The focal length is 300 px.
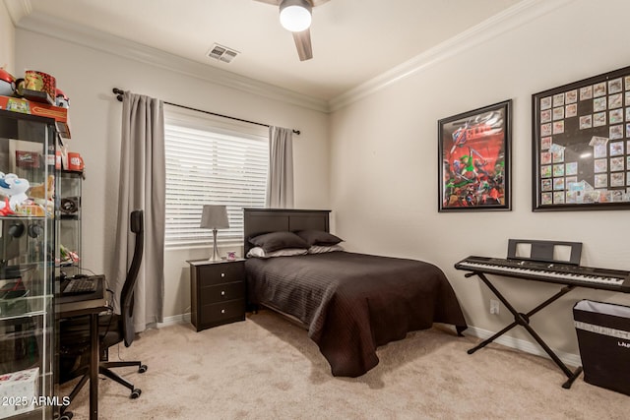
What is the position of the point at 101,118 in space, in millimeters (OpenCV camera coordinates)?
(-2136, -917, 3018)

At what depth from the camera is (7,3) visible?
2.38 meters

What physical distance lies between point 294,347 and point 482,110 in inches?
112

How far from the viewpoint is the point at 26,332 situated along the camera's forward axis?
4.87 ft

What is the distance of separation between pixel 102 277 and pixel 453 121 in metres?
3.39

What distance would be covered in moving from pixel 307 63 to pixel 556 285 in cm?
334

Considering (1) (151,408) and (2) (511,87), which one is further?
(2) (511,87)

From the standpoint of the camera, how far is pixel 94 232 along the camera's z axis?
9.64 feet

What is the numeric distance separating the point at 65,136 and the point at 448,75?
3506 mm

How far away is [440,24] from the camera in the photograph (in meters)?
2.86

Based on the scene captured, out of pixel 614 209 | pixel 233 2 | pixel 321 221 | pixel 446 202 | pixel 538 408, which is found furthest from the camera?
pixel 321 221

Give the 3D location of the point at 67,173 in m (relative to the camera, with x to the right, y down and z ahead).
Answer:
(-2.08, -0.31, 2.54)

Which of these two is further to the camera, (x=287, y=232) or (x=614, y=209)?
(x=287, y=232)

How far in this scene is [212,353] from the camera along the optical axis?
2.58 meters

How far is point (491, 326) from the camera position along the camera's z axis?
9.30 feet

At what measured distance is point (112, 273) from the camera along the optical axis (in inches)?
117

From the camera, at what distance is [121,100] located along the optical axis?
3.09m

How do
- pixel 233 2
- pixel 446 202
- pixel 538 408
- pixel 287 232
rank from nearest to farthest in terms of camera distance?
pixel 538 408, pixel 233 2, pixel 446 202, pixel 287 232

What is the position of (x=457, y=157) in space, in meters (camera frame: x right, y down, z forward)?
(1.48, -0.54, 3.13)

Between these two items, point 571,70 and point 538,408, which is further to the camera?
point 571,70

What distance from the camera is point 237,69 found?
3.72 m

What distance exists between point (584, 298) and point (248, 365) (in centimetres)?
263

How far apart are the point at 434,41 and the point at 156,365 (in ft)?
13.0
